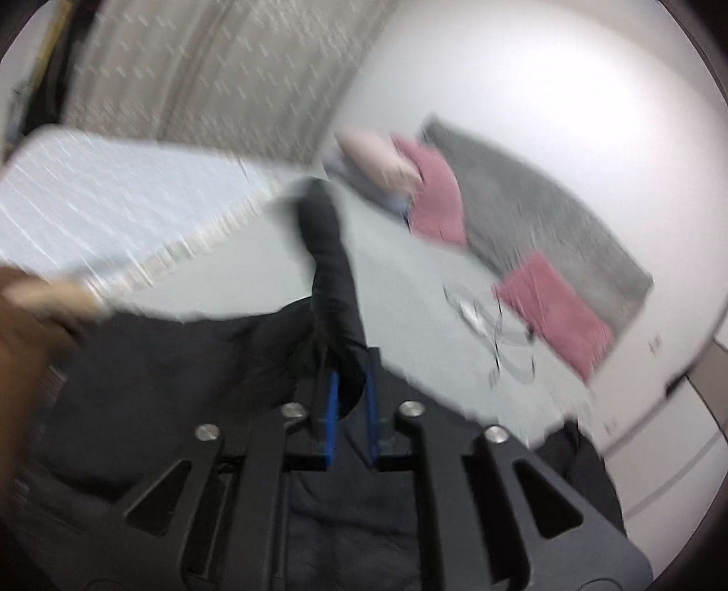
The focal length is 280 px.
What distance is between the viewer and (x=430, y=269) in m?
0.97

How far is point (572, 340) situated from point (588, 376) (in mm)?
190

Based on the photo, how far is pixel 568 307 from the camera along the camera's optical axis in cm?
100.3

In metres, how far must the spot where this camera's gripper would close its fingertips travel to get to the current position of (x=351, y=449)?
0.22

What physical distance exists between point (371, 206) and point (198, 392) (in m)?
1.17

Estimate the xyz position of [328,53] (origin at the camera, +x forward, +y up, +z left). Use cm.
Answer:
(154.0, 173.4, 19.0)

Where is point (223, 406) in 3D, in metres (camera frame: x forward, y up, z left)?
(0.254, -0.125, 0.137)

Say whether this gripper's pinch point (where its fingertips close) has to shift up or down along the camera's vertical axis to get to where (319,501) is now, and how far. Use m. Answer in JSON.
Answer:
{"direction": "down", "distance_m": 0.177}

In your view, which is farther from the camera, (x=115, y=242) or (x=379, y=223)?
(x=379, y=223)

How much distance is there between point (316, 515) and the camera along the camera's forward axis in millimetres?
204

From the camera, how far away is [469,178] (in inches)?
57.11

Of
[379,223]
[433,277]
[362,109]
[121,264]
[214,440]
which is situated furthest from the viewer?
[362,109]

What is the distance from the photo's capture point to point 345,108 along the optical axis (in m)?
2.05

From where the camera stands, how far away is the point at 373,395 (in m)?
0.09

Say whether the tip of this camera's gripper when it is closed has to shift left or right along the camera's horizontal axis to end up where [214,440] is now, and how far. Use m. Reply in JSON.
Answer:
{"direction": "left", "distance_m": 0.038}

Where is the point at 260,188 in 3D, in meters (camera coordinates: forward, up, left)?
(0.840, 0.323, 0.303)

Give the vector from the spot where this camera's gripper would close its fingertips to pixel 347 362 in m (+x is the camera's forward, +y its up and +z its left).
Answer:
(-0.024, 0.006, 0.002)

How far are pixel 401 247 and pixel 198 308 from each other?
0.77 metres

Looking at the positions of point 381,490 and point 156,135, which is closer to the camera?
point 381,490

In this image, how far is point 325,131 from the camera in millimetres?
2062

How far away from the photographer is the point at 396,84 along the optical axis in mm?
1761

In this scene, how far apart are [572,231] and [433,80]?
4.608 feet

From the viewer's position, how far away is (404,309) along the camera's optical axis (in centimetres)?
64.7

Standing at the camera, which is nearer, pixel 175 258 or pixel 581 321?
pixel 175 258

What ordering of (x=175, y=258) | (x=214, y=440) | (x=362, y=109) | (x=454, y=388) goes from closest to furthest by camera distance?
(x=214, y=440) < (x=175, y=258) < (x=454, y=388) < (x=362, y=109)

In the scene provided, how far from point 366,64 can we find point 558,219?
6.347 ft

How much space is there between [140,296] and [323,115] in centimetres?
214.1
